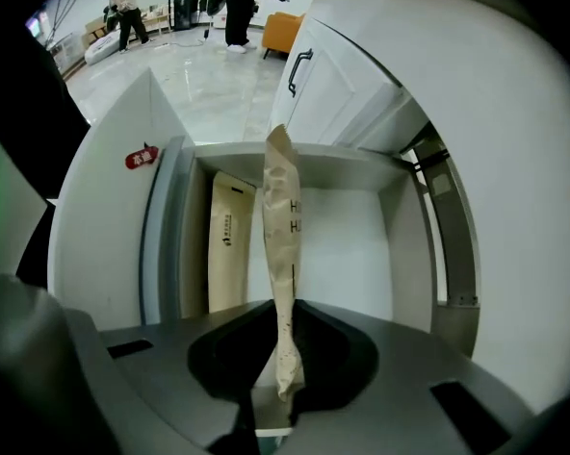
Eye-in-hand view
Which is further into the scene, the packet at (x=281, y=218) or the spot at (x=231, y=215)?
spot at (x=231, y=215)

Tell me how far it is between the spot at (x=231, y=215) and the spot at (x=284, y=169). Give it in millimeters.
77

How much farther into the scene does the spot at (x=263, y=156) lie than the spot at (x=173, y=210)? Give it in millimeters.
23

